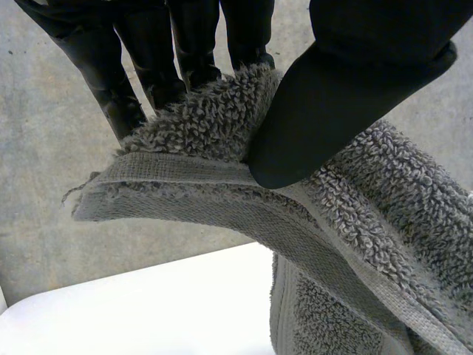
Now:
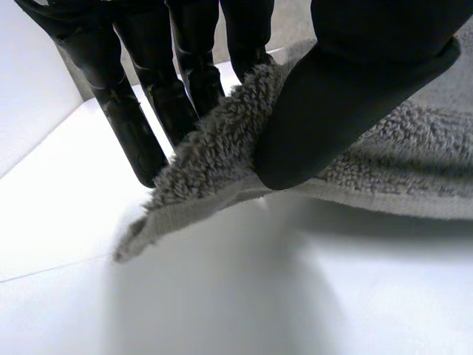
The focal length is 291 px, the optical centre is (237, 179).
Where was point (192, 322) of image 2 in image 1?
out of view
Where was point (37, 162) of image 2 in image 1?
out of view
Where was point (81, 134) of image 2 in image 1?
out of view
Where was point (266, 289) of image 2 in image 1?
out of view
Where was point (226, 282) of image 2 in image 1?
out of view
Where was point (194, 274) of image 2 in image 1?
out of view
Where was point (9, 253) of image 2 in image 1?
out of view
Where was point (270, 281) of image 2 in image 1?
out of view
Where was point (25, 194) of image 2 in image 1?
out of view
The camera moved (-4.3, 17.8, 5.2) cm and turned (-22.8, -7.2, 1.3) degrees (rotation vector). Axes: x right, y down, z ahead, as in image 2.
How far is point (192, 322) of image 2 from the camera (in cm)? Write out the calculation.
Match in image 1: out of view, so can't triangulate
Depth ~ 15.6 cm
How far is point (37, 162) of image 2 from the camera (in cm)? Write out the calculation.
Match in image 1: out of view, so can't triangulate
Depth ~ 36.9 cm
